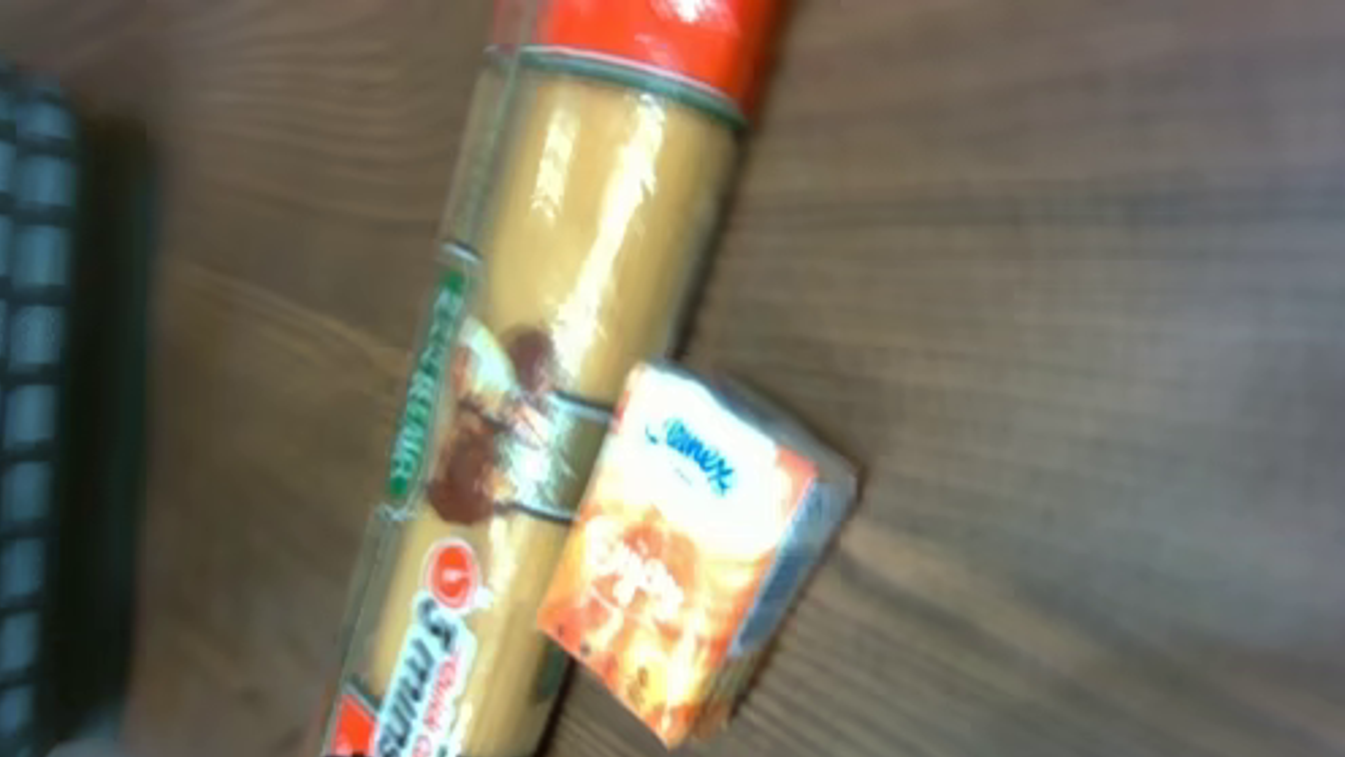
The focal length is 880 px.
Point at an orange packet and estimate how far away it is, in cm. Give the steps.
Pixel: (717, 500)
Edge pixels: (585, 497), (784, 612)
Apparent span = sqrt((784 - 585)^2 + (612 - 497)^2) = 230 px
Actual span: about 5.3 cm
Depth = focal length * actual span / apparent span = 880 * 5.3 / 230 = 20.3 cm
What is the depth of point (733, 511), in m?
0.186
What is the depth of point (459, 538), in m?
0.234
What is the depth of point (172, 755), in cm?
42.1
